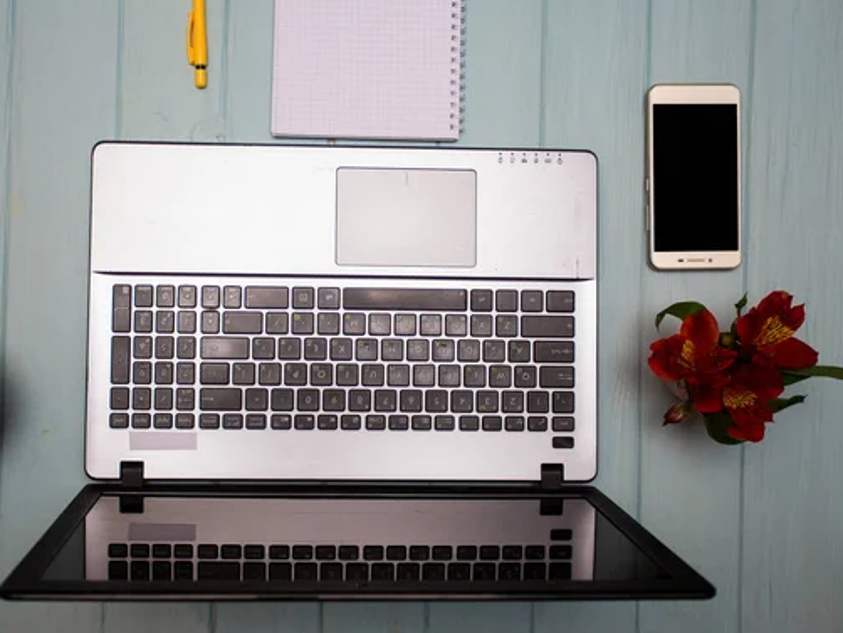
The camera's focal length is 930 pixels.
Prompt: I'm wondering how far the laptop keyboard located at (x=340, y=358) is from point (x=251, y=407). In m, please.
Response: 0.074

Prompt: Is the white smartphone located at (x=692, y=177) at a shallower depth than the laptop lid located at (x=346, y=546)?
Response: No

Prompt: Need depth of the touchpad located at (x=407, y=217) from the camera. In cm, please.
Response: 68.9

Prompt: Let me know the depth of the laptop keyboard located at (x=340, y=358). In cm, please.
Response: 68.1

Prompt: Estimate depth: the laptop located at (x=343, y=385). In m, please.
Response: 0.680

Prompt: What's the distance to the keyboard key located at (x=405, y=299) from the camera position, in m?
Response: 0.683

